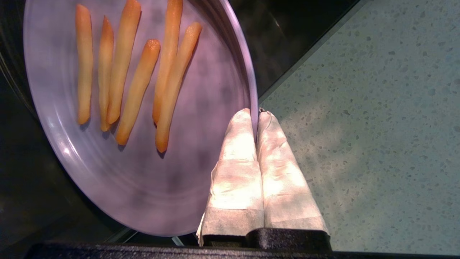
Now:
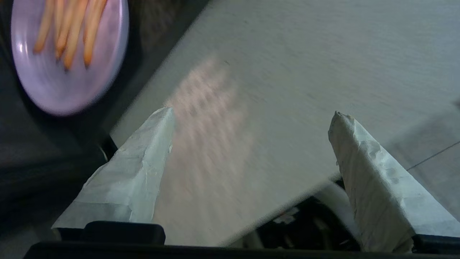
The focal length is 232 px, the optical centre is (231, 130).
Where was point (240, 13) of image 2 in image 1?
[407, 34]
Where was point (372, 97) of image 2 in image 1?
out of view
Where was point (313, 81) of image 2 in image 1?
out of view
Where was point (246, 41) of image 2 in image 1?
[410, 84]
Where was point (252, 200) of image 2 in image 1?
out of view
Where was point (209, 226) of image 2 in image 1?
out of view
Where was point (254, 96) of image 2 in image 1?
[410, 171]
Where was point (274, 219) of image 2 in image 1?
out of view
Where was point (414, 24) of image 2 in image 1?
out of view
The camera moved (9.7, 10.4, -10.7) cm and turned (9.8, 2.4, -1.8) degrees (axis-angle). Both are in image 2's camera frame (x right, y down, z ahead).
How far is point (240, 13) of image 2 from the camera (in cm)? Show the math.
Same point in image 1: (407, 34)
Lens distortion: small
Corrected for the turn = (407, 34) rotated by (-9.8, -2.4, 1.8) degrees = (386, 85)
Parallax in x = 386 - 240 = 146 px
Pixels from centre = 386 - 231 = 155 px
Depth = (focal length * move right - pixels from centre * move ahead) / parallax = (232 * 9.7 - 155 * (-10.7)) / 146 = (2250.4 - (-1658.5)) / 146 = 3908.9 / 146 = 26.8 cm
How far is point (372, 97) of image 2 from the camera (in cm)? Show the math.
Same point in image 1: out of view, so can't triangulate
Depth ≈ 23.1 cm
